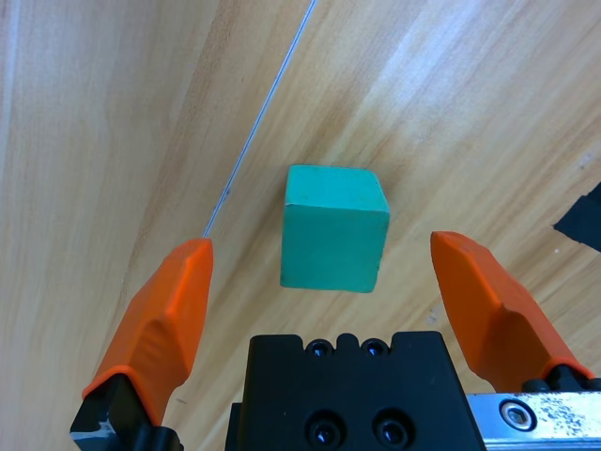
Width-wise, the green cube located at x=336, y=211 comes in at 3.9 centimetres.
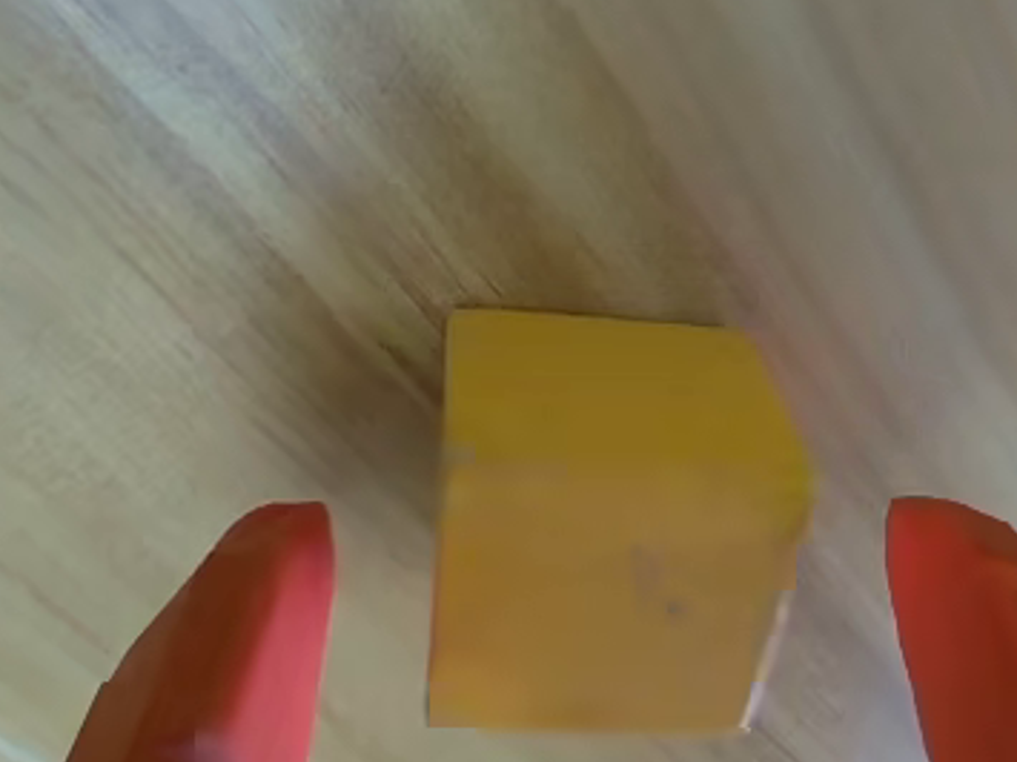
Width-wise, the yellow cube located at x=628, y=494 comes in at 3.9 centimetres.
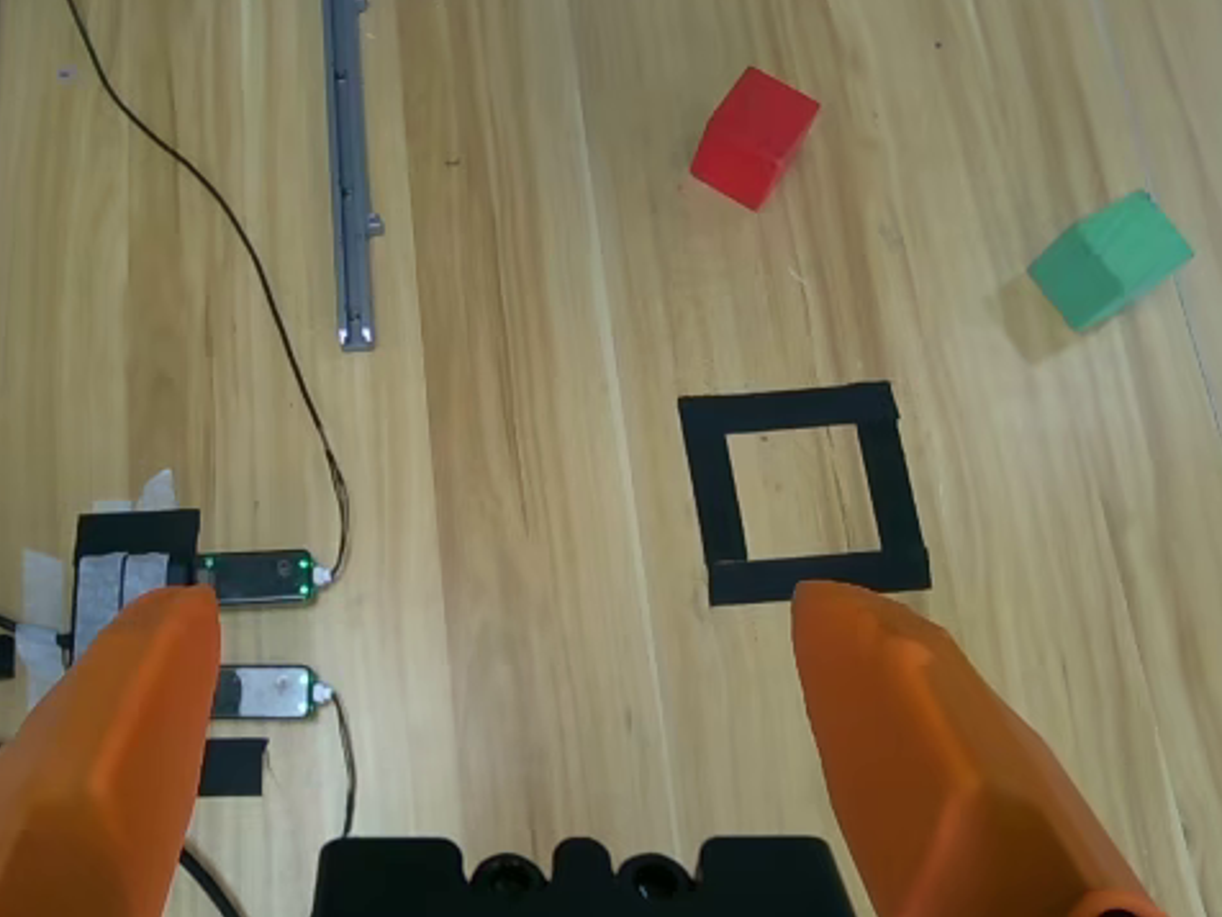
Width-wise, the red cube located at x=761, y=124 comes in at 4.0 centimetres.
